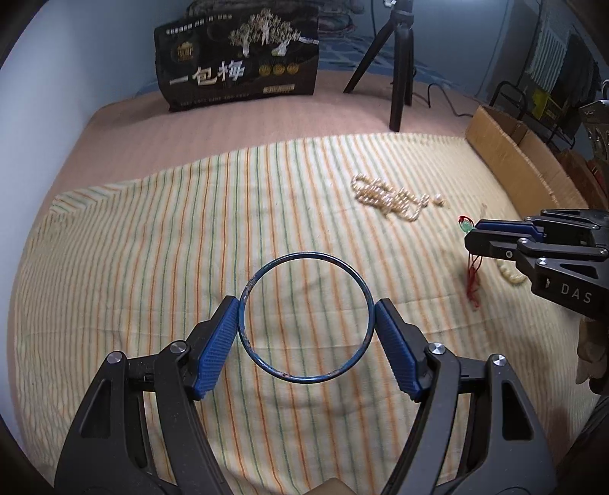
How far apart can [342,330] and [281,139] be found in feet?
0.660

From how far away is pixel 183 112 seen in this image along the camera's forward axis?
0.279 metres

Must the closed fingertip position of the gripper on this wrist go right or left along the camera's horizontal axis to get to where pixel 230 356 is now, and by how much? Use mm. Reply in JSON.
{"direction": "left", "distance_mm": 44}

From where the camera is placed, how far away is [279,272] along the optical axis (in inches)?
6.06

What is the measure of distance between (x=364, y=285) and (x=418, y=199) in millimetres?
122

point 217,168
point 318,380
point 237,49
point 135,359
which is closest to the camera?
point 135,359

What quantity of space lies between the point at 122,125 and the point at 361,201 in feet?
1.296

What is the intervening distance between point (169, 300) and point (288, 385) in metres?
0.095

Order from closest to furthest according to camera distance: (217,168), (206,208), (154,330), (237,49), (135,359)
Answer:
(135,359), (154,330), (206,208), (217,168), (237,49)

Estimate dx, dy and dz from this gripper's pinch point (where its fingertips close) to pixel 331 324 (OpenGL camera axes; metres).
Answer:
(0.017, -0.016, -0.007)

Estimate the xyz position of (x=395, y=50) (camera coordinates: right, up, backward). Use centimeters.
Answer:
(11.9, 24.9, -21.5)

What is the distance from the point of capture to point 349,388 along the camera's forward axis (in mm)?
116

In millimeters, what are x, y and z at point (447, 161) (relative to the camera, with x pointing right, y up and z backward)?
(174, 97, -237)

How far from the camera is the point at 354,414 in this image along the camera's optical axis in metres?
0.107

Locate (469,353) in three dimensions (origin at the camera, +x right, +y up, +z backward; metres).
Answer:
(0.118, -0.081, -0.123)

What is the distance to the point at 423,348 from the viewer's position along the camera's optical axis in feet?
0.243

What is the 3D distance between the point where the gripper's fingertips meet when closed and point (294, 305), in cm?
1.5

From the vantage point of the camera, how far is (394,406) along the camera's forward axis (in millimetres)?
109

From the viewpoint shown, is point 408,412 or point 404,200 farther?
point 404,200

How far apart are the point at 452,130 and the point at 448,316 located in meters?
0.316

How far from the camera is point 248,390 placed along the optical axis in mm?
113

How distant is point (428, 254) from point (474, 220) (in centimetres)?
8.1

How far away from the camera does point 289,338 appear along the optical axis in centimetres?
13.1

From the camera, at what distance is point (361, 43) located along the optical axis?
29.10 inches

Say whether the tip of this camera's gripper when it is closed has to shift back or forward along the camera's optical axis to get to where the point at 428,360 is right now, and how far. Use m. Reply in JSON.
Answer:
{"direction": "back", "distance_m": 0.061}

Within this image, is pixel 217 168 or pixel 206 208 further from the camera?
pixel 217 168

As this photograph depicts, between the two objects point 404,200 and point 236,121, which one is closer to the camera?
point 404,200
